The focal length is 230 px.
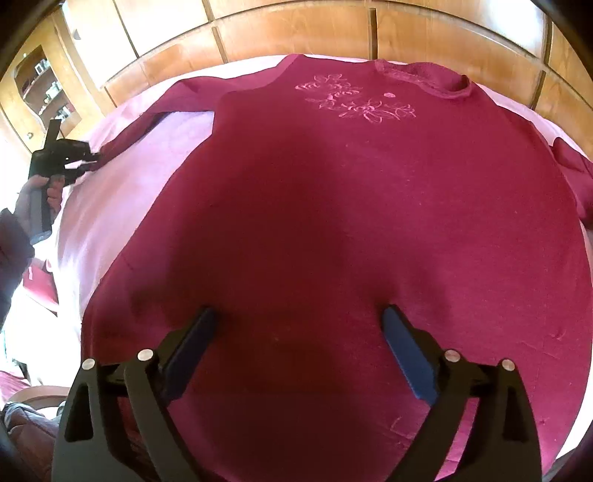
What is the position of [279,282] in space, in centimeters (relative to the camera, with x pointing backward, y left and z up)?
(-10.5, 0.8, -1.5)

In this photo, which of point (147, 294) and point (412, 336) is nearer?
point (412, 336)

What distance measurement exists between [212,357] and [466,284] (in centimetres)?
13.1

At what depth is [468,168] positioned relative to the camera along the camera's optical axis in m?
0.122

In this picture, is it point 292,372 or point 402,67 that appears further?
point 402,67

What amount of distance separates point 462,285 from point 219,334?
12.3 cm

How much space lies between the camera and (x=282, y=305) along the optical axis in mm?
100

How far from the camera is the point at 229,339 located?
0.094 metres

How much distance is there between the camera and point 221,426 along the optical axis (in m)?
0.075

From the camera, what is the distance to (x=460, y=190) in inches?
4.55

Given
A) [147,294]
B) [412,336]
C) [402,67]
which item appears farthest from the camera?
[402,67]

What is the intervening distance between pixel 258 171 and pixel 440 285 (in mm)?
120

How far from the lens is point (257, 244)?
11.3 centimetres

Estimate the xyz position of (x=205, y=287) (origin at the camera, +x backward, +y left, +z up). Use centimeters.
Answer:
(-10.5, 4.5, -1.8)

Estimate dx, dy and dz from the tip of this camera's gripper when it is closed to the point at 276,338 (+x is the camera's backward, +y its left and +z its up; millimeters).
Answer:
(35, 10, -2)

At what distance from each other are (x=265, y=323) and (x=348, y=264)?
4.7cm

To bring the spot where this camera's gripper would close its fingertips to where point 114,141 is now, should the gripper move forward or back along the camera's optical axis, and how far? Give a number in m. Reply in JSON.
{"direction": "forward", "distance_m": 0.105}

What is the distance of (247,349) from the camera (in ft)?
0.303

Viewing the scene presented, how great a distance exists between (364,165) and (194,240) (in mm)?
107

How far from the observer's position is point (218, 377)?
8.7cm

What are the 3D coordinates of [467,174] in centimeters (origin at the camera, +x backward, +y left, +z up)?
(-12.0, -11.8, 5.2)

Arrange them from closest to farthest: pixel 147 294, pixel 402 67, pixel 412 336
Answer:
1. pixel 412 336
2. pixel 147 294
3. pixel 402 67

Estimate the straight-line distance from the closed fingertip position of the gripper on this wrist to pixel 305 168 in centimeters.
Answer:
8.4

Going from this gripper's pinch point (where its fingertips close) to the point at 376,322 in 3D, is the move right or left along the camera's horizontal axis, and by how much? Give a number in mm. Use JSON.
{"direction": "right", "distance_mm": 35}

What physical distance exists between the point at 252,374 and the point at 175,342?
0.036 meters

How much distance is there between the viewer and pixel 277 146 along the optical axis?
13.9 cm

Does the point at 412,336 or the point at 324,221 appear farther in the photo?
the point at 324,221
